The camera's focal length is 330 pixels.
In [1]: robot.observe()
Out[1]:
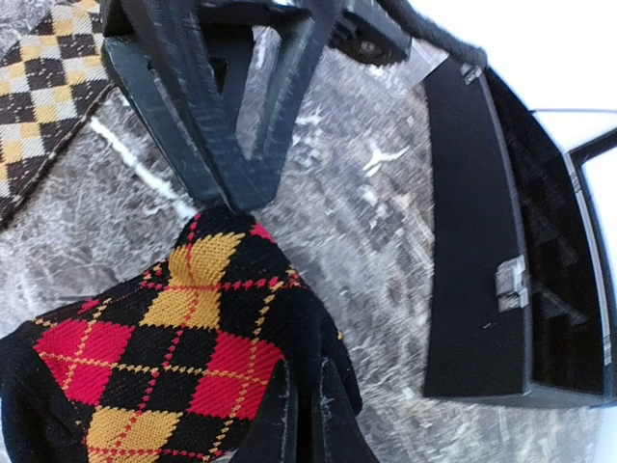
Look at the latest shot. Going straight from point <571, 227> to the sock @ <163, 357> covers 0.45 metres.
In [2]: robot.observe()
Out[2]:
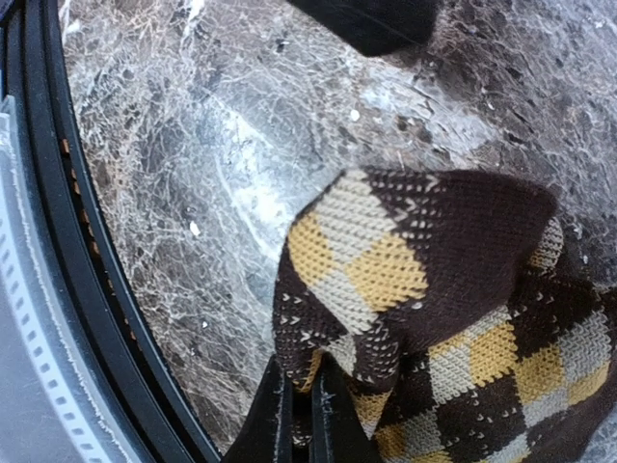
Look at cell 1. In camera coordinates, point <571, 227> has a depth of 0.32 metres.
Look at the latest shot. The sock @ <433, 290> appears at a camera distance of 0.06 metres.
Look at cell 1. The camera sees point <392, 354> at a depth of 0.19 metres.
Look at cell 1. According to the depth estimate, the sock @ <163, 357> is 0.11 metres from the camera.
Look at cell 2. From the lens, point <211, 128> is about 0.11 metres away.
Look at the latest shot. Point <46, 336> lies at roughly 0.14 metres from the camera.
